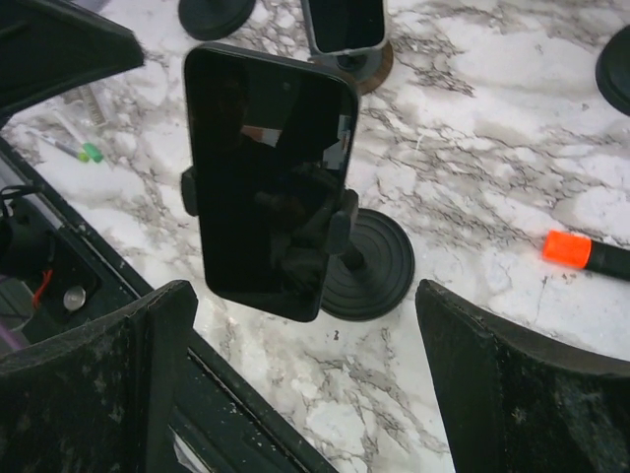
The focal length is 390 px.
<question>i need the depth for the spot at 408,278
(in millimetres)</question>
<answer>360</answer>
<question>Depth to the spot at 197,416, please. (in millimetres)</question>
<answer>388</answer>
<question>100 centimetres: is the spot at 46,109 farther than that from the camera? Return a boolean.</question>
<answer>False</answer>
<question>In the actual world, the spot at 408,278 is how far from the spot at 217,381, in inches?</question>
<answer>8.7</answer>
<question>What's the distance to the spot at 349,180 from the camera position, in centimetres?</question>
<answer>41.3</answer>
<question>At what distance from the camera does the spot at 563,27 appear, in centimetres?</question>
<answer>39.9</answer>
